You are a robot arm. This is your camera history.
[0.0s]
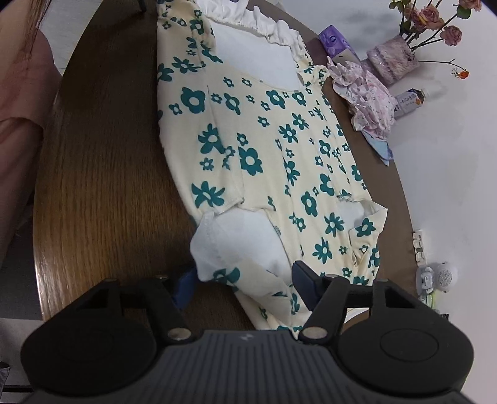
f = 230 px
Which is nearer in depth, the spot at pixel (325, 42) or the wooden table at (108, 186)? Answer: The wooden table at (108, 186)
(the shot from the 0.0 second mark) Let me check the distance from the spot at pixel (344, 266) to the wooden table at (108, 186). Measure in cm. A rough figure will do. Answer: 27 cm
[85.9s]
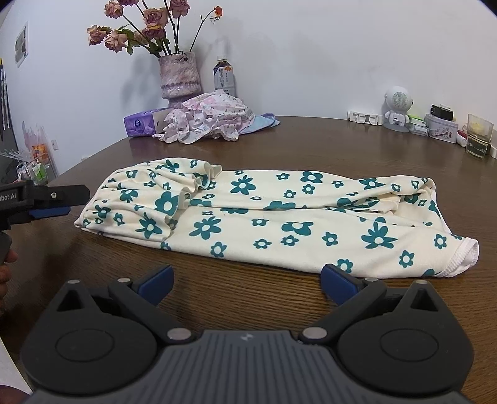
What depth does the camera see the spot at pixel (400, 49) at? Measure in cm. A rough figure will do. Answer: 45 cm
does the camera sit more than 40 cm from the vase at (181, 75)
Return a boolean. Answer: True
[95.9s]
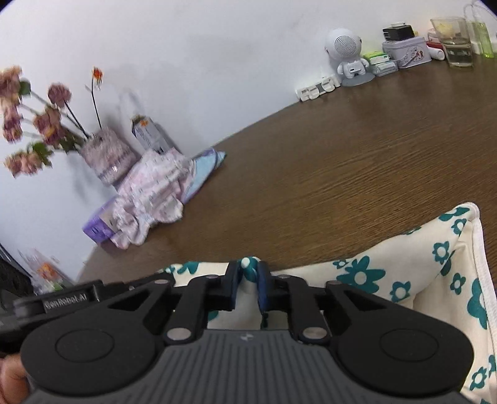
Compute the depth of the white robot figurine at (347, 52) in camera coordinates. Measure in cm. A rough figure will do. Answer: 38 cm
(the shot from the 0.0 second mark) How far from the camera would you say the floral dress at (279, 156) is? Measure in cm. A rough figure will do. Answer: 25 cm
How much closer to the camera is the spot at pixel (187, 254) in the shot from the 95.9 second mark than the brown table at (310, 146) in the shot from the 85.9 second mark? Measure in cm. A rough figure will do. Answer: 12 cm
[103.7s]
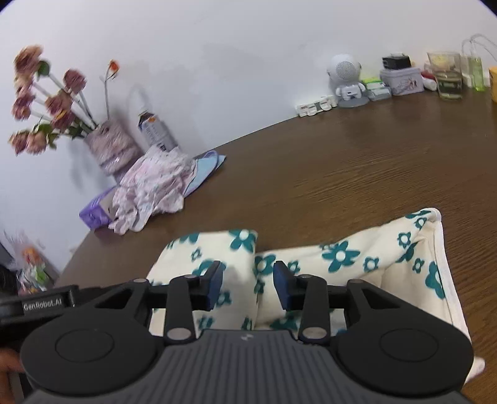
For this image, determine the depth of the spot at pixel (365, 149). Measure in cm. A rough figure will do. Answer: 32 cm
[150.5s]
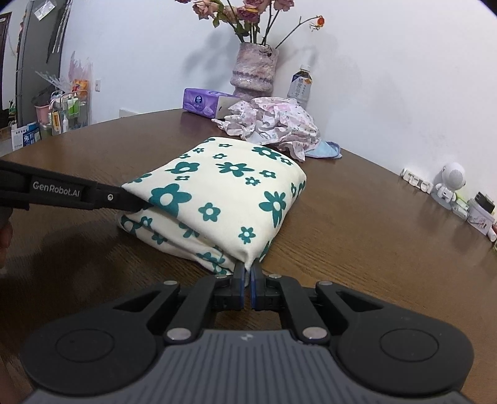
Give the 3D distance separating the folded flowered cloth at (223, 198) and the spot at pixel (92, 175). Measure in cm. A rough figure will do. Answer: 21 cm
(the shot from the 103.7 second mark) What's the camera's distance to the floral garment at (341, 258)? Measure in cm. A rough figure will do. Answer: 17 cm
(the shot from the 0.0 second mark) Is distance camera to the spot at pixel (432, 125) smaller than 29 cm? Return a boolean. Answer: False
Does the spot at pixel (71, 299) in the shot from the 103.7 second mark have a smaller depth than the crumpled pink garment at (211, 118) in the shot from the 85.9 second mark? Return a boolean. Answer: True
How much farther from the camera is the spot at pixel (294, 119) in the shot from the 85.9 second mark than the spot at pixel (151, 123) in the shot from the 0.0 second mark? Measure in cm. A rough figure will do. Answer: 46 cm
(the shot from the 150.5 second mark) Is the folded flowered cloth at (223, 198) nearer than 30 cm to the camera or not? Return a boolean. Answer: True
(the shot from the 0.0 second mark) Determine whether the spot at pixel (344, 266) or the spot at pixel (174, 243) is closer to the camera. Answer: The spot at pixel (174, 243)
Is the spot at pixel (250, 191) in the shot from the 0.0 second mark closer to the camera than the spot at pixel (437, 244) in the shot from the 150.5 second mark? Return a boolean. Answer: True
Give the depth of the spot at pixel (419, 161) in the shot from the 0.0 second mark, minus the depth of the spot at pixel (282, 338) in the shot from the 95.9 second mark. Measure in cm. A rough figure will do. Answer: 51 cm
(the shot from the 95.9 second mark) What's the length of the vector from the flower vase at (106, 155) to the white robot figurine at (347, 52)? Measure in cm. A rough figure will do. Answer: 65 cm
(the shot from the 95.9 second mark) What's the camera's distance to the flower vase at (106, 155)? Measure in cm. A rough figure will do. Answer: 55 cm
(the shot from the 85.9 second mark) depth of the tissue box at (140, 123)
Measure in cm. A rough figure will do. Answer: 59 cm
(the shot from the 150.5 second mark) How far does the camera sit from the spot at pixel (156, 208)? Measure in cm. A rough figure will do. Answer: 18 cm
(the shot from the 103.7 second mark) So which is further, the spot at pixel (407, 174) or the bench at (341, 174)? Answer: The bench at (341, 174)
